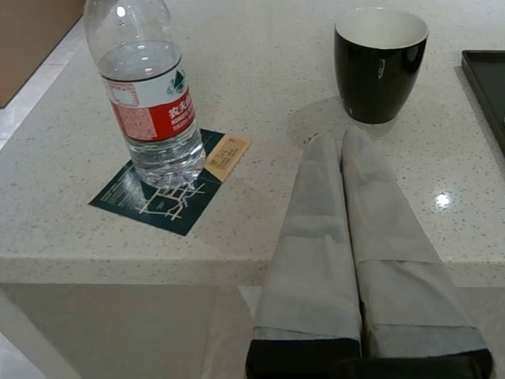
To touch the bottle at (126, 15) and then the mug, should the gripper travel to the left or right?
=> right
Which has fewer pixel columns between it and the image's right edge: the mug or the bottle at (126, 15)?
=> the mug
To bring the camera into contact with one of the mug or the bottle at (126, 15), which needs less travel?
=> the bottle
